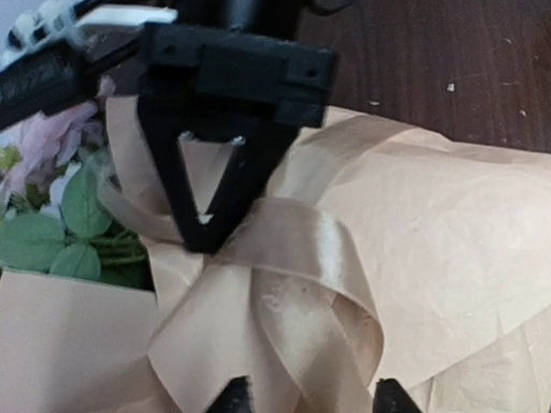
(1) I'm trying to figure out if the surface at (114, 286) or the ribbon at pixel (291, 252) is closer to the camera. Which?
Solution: ribbon at pixel (291, 252)
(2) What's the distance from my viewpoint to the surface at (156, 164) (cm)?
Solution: 14.2
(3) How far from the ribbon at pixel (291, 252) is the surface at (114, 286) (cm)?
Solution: 11.1
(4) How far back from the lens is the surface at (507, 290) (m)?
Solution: 0.119
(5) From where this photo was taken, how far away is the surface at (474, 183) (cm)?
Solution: 13.2
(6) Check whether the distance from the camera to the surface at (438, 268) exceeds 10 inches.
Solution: no
